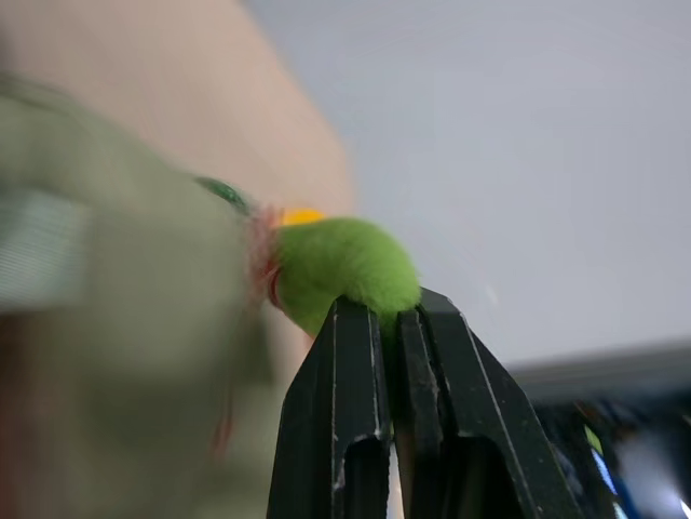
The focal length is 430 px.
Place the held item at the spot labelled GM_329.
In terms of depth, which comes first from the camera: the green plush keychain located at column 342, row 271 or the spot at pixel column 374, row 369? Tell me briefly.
The spot at pixel column 374, row 369 is the nearer one.
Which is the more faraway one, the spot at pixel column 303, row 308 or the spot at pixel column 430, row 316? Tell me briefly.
The spot at pixel column 303, row 308 is the farther one.
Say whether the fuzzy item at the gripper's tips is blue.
No, the fuzzy item at the gripper's tips is not blue.
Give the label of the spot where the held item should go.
The held item should go to the spot labelled GM_329.
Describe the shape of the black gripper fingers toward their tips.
The black gripper fingers are long and taper toward their tips.
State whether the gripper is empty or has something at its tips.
The gripper has a fuzzy item at its tips.
